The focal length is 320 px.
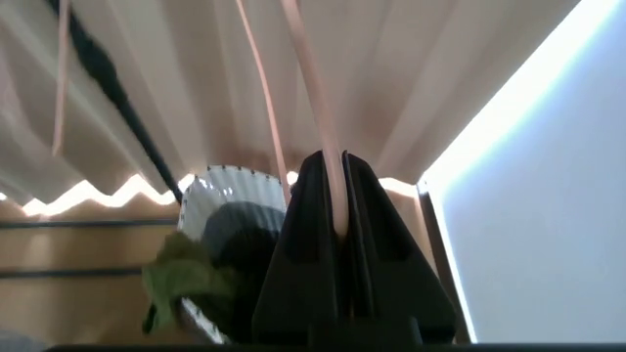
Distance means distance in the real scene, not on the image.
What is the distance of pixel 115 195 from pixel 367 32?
1.002m

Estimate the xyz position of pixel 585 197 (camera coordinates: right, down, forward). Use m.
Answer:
(0.556, 0.040, 0.648)

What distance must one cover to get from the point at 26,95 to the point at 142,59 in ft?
0.916

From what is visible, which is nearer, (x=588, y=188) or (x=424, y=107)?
(x=588, y=188)

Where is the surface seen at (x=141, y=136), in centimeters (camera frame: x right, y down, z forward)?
(-27.3, -6.5, 50.1)

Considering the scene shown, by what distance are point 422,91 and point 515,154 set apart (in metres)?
0.286

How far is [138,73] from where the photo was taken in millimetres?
657

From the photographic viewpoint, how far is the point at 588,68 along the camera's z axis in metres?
0.634

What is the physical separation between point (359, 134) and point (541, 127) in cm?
45.5

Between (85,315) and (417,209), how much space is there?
117.4cm

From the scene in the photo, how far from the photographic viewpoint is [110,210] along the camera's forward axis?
109.3 centimetres

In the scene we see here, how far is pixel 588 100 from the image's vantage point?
637 mm

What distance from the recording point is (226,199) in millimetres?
795

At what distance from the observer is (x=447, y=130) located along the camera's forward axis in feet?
3.356

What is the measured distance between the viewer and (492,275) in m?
0.907

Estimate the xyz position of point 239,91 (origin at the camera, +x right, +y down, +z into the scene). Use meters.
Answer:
(-0.174, -0.201, 0.743)

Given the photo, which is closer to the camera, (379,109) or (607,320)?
(607,320)

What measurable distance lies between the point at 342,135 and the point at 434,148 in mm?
368

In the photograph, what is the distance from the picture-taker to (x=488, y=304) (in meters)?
0.919

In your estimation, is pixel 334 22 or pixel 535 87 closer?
pixel 334 22

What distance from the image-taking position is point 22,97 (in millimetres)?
667

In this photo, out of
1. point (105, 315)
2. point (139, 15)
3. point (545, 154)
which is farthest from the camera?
point (105, 315)

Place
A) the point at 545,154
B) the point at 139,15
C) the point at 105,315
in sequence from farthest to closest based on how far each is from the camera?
1. the point at 105,315
2. the point at 545,154
3. the point at 139,15
